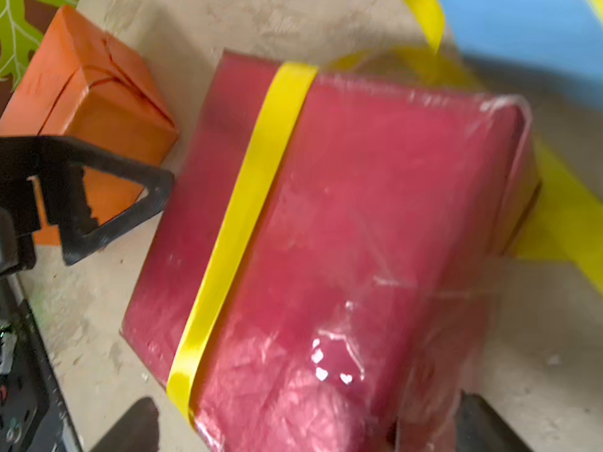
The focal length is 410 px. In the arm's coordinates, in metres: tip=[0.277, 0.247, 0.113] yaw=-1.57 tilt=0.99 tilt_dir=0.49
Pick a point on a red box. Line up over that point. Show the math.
Red box: at (341, 358)
Where the gripper would land: (354, 410)
Gap right in the picture ≈ -0.003 m
Gap up in the picture ≈ 0.012 m
Picture right, in the arm's axes = (cos(yaw), sin(yaw)) = (cos(-1.57), sin(-1.57)) = (0.001, -1.000)
Picture up, in the arm's axes = (-sin(yaw), cos(yaw)) = (1.000, 0.001)
Move = gap right × picture right + gap up × picture up = -0.003 × (0.001, -1.000) + 0.012 × (1.000, 0.001) = (0.012, 0.003) m
Goal = tip + move = (0.277, 0.247) + (0.012, 0.003) = (0.289, 0.250) m
Length of the move = √(0.012² + 0.003²) = 0.012 m
Lined up already (within 0.02 m)? 0.012 < 0.02, so yes
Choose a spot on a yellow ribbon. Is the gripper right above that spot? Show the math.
Yellow ribbon: at (292, 76)
Where the gripper would land: (354, 410)
Gap right in the picture ≈ -0.020 m
Gap up in the picture ≈ 0.104 m
Picture right, in the arm's axes = (cos(yaw), sin(yaw)) = (cos(-1.57), sin(-1.57)) = (0.001, -1.000)
Picture up, in the arm's axes = (-sin(yaw), cos(yaw)) = (1.000, 0.001)
Move = gap right × picture right + gap up × picture up = -0.020 × (0.001, -1.000) + 0.104 × (1.000, 0.001) = (0.104, 0.020) m
Goal = tip + move = (0.277, 0.247) + (0.104, 0.020) = (0.381, 0.267) m
Length of the move = √(0.104² + 0.020²) = 0.106 m
Lined up (within 0.02 m)? 0.106 ≥ 0.02, so no
